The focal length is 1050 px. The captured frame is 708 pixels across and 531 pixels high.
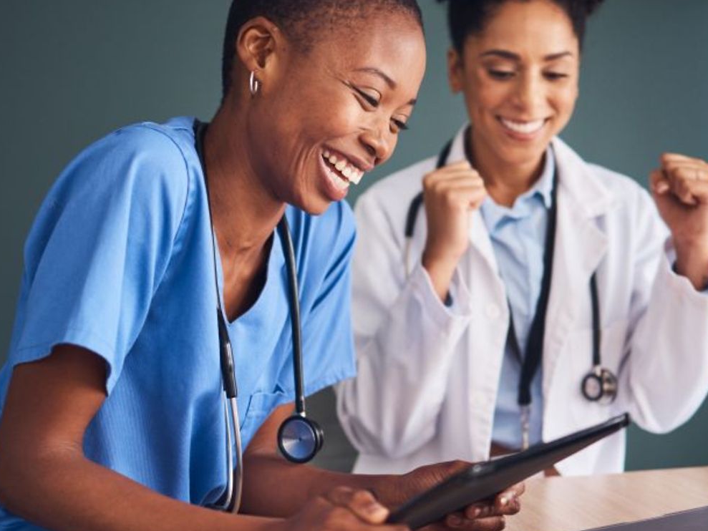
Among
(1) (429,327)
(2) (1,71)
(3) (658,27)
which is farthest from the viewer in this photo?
(3) (658,27)

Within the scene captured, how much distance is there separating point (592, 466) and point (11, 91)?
1.66 m

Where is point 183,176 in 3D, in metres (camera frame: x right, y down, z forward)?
(-0.17, -0.09, 1.05)

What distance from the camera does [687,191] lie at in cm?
182

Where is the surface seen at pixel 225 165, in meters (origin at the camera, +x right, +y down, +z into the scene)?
(-0.14, -0.11, 1.16)

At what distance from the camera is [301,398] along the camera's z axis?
3.87 feet

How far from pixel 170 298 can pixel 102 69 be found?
1.74 metres

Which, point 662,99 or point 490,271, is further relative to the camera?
point 662,99

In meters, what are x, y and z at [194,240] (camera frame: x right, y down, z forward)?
(-0.16, -0.03, 1.07)

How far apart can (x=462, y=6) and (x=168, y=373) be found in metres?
1.30

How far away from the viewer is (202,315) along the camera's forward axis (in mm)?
1068

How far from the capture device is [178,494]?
1.11 meters

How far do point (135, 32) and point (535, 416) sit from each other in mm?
1442

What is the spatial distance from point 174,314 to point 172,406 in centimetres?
10

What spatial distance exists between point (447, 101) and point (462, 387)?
1.18 m

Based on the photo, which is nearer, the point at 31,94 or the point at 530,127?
the point at 530,127

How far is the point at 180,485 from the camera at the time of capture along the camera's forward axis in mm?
1107

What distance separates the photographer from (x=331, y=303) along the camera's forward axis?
1351mm

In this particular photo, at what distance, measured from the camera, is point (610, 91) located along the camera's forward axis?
304 cm

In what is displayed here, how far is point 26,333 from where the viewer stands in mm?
930

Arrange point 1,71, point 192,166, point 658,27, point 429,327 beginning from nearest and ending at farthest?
point 192,166, point 429,327, point 1,71, point 658,27

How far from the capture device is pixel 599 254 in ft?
6.86

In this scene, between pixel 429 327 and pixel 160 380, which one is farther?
pixel 429 327
